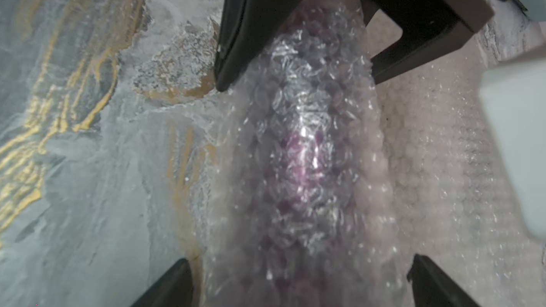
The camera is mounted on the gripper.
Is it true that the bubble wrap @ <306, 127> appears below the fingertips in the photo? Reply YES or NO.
NO
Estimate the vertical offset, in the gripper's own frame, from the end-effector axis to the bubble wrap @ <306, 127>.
up by 1.8 inches
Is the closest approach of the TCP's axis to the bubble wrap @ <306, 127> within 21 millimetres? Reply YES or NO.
NO
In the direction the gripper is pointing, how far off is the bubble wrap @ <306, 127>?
0.8 inches
